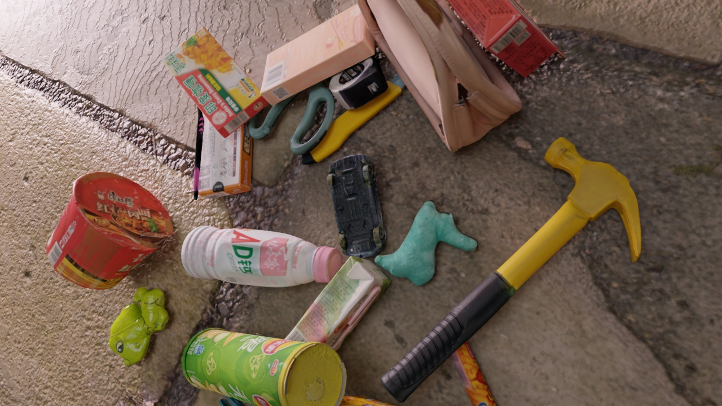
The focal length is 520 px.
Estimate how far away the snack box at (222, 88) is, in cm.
70.2
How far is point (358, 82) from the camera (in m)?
0.608
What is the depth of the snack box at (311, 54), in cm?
65.3
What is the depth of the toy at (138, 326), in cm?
70.0
